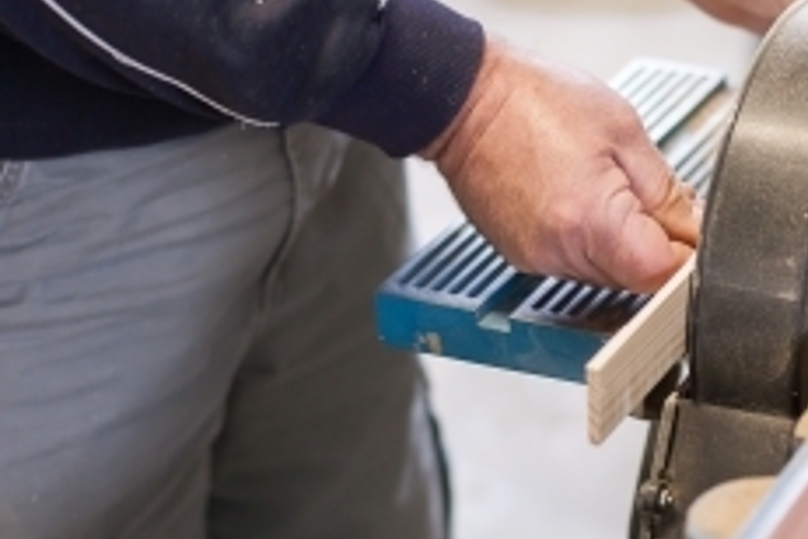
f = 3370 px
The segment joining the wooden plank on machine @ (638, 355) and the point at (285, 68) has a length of 0.8 ft.
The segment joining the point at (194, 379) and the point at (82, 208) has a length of 0.5 ft.
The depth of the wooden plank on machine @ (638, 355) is 5.6 ft.
